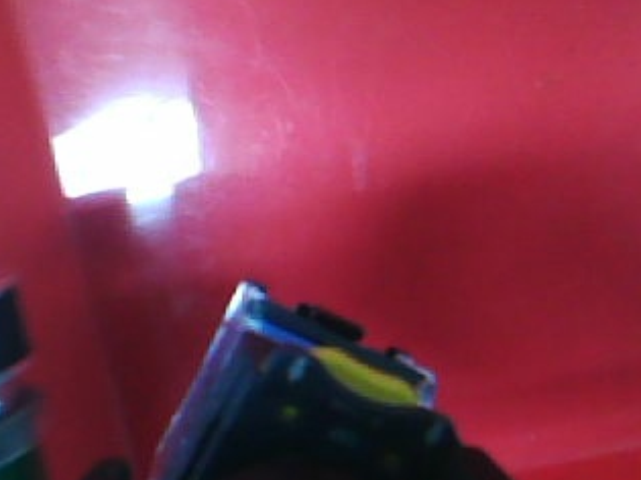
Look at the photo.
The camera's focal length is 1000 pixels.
Question: Can you tell if the spot at pixel (29,55) is more than 14 centimetres away from the camera? True or false?
Answer: True

Question: Can you tell if the spot at pixel (31,192) is more than 10 centimetres away from the camera? True or false?
Answer: True

Question: Can you tell if the spot at pixel (633,267) is more than 40 centimetres away from the camera? True or false?
Answer: False

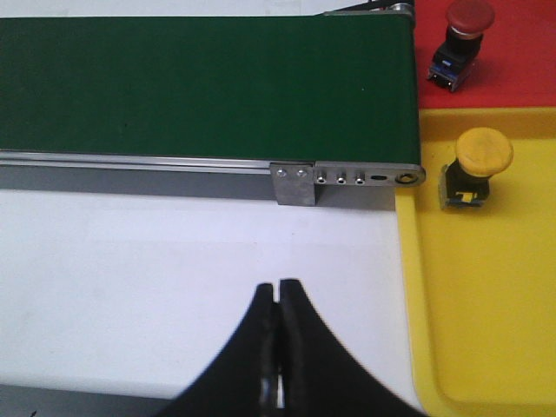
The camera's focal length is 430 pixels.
Question: Can you tell if the spot at pixel (79,207) is more than 59 centimetres away from the camera? True or false?
Answer: False

Question: Can you tell if the spot at pixel (249,273) is more than 30 centimetres away from the camera? True or false?
Answer: True

Question: Can you tell if the spot at pixel (61,369) is more than 58 centimetres away from the camera? True or false?
Answer: False

